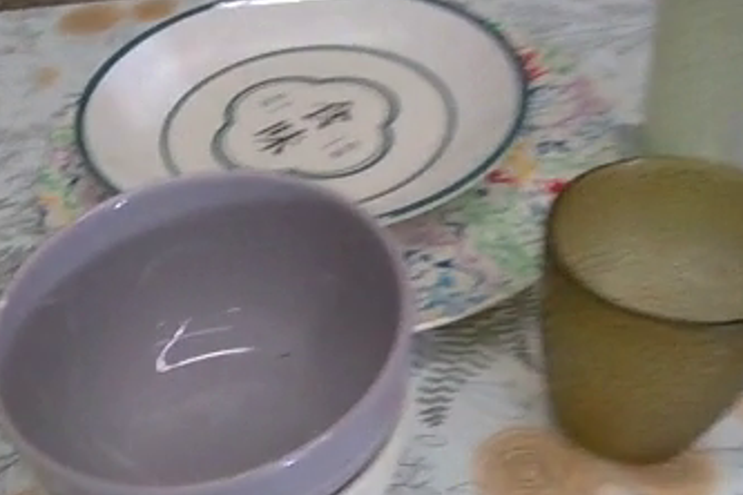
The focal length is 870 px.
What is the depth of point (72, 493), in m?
0.21
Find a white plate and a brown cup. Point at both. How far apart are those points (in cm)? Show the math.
White plate: pixel (382, 94), depth ≈ 40.9 cm
Brown cup: pixel (683, 266), depth ≈ 26.8 cm
Offset across the image ≈ 12.3 cm
Depth offset = 40.9 - 26.8 = 14.1 cm
Distance = √(offset across the image² + depth offset²) = √(12.3² + 14.1²) = 18.7 cm
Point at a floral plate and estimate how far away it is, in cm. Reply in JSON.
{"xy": [471, 250], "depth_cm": 34.1}
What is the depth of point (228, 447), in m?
0.27
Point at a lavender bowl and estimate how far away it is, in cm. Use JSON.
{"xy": [197, 351], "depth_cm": 27.9}
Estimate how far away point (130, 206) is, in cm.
26.3
